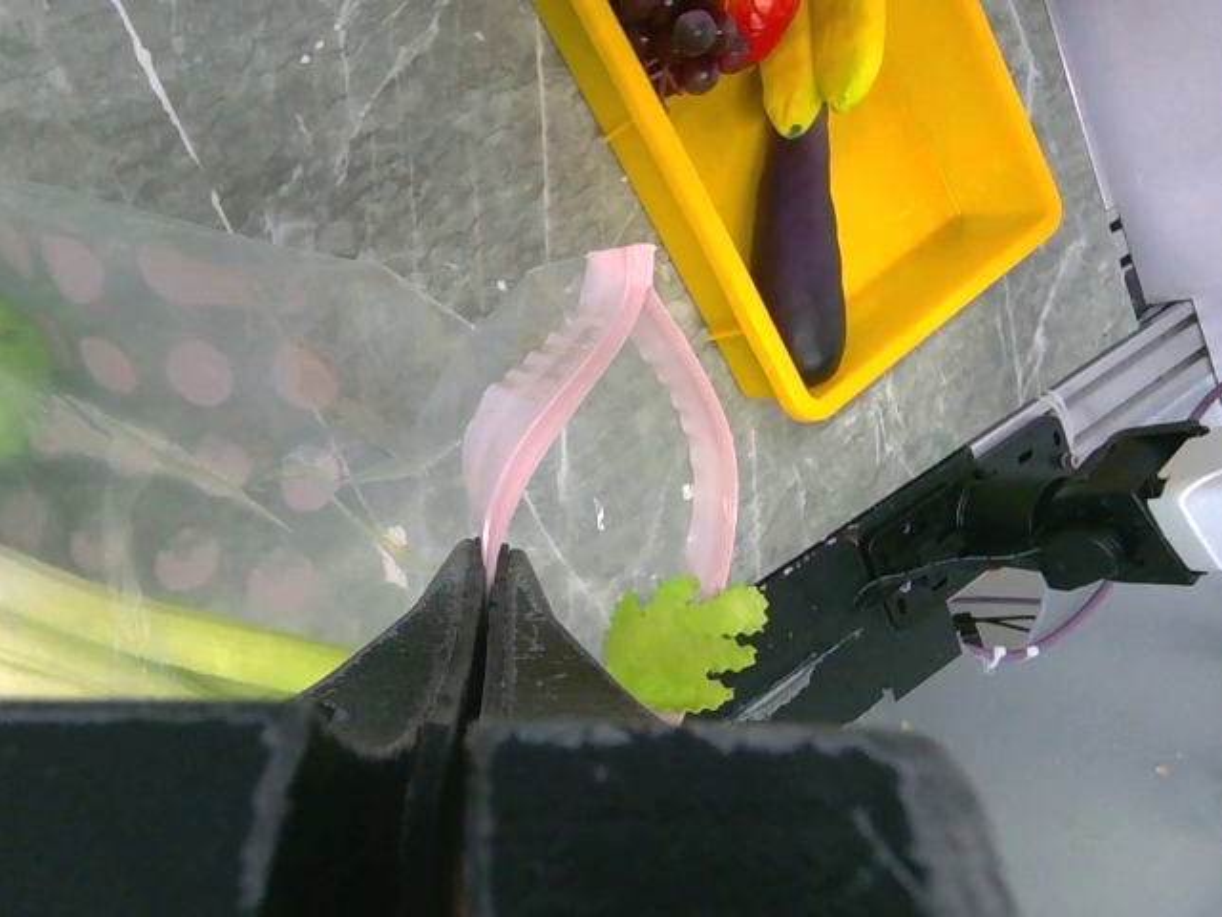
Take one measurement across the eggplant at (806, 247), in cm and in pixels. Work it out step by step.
Physical size ≈ 4.7 cm
Opposite edges: (753, 253), (839, 244)
Apparent size = sqrt((839 - 753)^2 + (253 - 244)^2) = 86 px
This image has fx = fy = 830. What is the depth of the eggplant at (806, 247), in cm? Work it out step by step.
Distance from the camera = focal length * physical size / apparent size = 830 * 4.7 / 86 = 45.4 cm
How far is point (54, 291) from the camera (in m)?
0.361
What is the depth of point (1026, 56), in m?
0.589
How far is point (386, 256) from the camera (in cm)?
41.6
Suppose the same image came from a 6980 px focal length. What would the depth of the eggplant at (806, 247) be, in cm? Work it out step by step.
Distance from the camera = focal length * physical size / apparent size = 6980 * 4.7 / 86 = 381.5 cm
